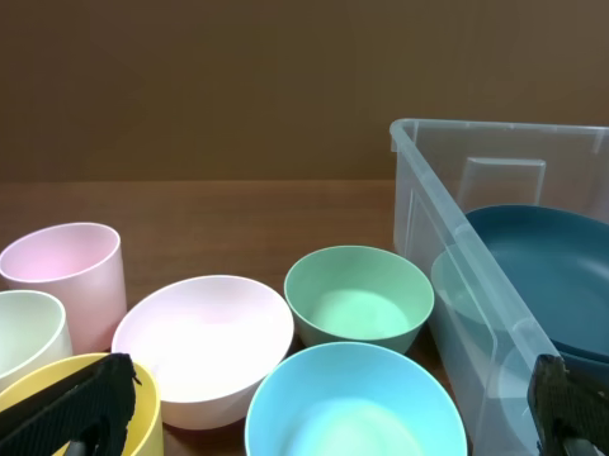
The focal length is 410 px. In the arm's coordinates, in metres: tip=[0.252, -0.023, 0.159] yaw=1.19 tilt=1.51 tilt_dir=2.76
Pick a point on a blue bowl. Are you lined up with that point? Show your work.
Blue bowl: at (349, 400)
Going straight down, the gripper lands: below the image
Error right in the image ≈ 0.019 m
Error up in the image ≈ 0.119 m
Image right, in the arm's axes = (cos(yaw), sin(yaw)) = (cos(1.19), sin(1.19)) = (0.372, 0.928)
Image up, in the arm's axes = (-sin(yaw), cos(yaw)) = (-0.928, 0.372)
Move = error right * image right + error up * image up = 0.019 * (0.372, 0.928) + 0.119 * (-0.928, 0.372) = (-0.103, 0.062) m
New position = tip + move = (0.252, -0.023) + (-0.103, 0.062) = (0.149, 0.039) m
Length of the move = sqrt((-0.103)^2 + 0.062^2) = 0.120 m
Lined up (within 0.02 m)? 0.120 >= 0.02, so no
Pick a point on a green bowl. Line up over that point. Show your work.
Green bowl: at (360, 298)
Going straight down, the gripper lands: below the image
Error right in the image ≈ 0.033 m
Error up in the image ≈ 0.235 m
Image right, in the arm's axes = (cos(yaw), sin(yaw)) = (cos(1.19), sin(1.19)) = (0.372, 0.928)
Image up, in the arm's axes = (-sin(yaw), cos(yaw)) = (-0.928, 0.372)
Move = error right * image right + error up * image up = 0.033 * (0.372, 0.928) + 0.235 * (-0.928, 0.372) = (-0.206, 0.118) m
New position = tip + move = (0.252, -0.023) + (-0.206, 0.118) = (0.046, 0.095) m
Length of the move = sqrt((-0.206)^2 + 0.118^2) = 0.237 m
Lined up before the move (within 0.02 m)? 0.237 >= 0.02, so no
